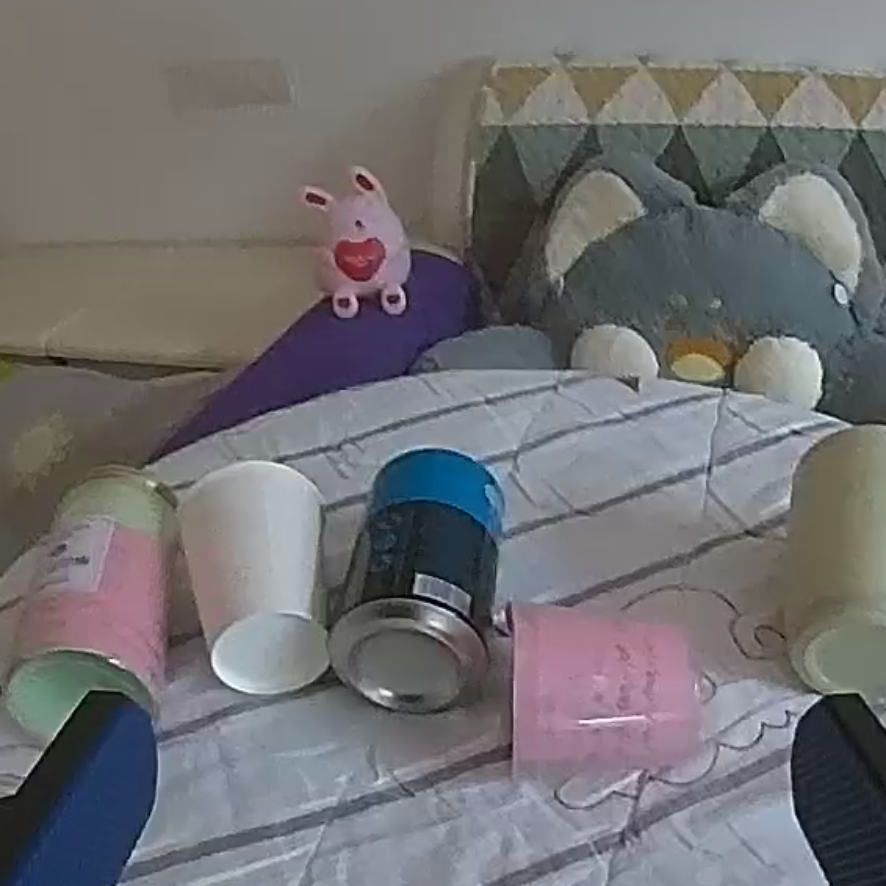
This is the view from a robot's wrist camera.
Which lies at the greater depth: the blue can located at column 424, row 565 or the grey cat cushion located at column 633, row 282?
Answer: Probably the grey cat cushion.
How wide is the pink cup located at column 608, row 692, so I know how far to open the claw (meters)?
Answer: Probably around 0.06 meters.
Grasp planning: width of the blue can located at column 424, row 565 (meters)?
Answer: It measures about 0.06 meters.
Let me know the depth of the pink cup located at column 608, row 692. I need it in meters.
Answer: Roughly 0.33 meters from the viewpoint.
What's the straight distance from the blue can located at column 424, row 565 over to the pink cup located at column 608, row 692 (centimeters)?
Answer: Approximately 9 centimeters.
